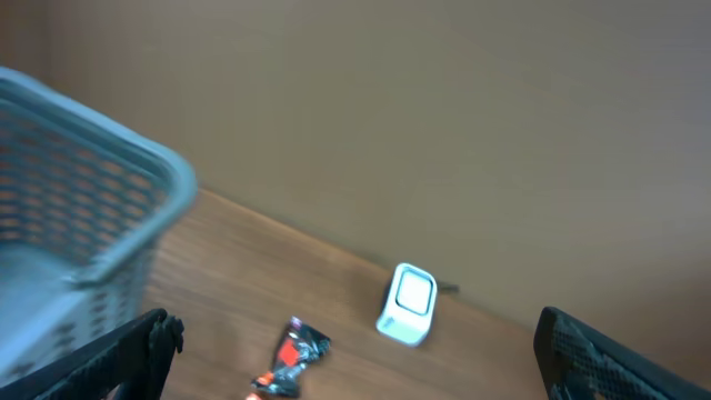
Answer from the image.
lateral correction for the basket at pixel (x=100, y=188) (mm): 303 left
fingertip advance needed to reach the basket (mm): 315
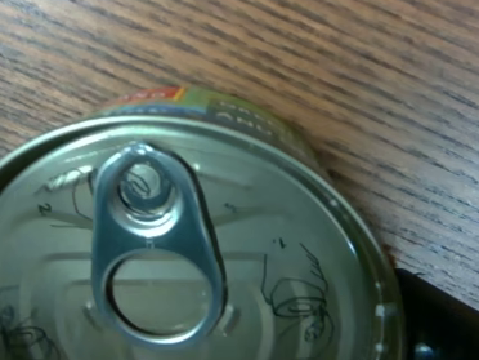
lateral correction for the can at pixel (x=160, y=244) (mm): 5 left
